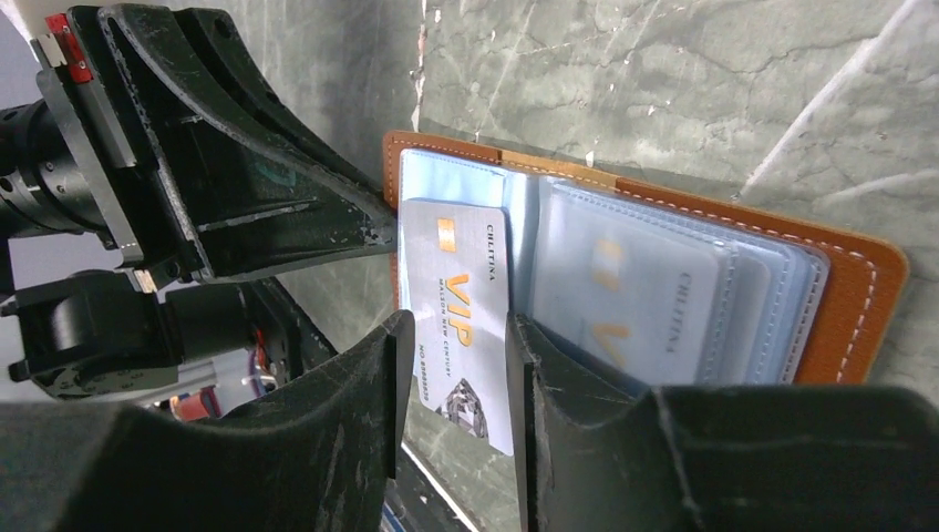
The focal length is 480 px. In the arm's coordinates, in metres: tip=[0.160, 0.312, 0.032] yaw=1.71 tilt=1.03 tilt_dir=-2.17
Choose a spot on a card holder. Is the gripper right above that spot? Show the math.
Card holder: at (858, 296)
Where the gripper would land: (481, 317)
Error right in the image ~ 0.093 m
Error up in the image ~ 0.029 m
Image right, in the arm's axes = (cos(yaw), sin(yaw)) = (cos(1.71), sin(1.71)) = (-0.139, 0.990)
Image up, in the arm's axes = (-sin(yaw), cos(yaw)) = (-0.990, -0.139)
Move = error right * image right + error up * image up = 0.093 * (-0.139, 0.990) + 0.029 * (-0.990, -0.139) = (-0.042, 0.088) m
Goal = tip + move = (0.160, 0.312) + (-0.042, 0.088) = (0.118, 0.400) m
Distance to move = sqrt((-0.042)**2 + 0.088**2) = 0.098 m
Lined up (within 0.02 m)? 0.098 >= 0.02, so no
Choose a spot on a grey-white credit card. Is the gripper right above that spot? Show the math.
Grey-white credit card: at (454, 244)
Where the gripper would land: (481, 317)
Error right in the image ~ -0.011 m
Error up in the image ~ 0.023 m
Image right, in the arm's axes = (cos(yaw), sin(yaw)) = (cos(1.71), sin(1.71)) = (-0.139, 0.990)
Image up, in the arm's axes = (-sin(yaw), cos(yaw)) = (-0.990, -0.139)
Move = error right * image right + error up * image up = -0.011 * (-0.139, 0.990) + 0.023 * (-0.990, -0.139) = (-0.021, -0.014) m
Goal = tip + move = (0.160, 0.312) + (-0.021, -0.014) = (0.139, 0.298) m
Distance to move = sqrt((-0.021)**2 + (-0.014)**2) = 0.025 m
Lined up (within 0.02 m)? 0.025 >= 0.02, so no
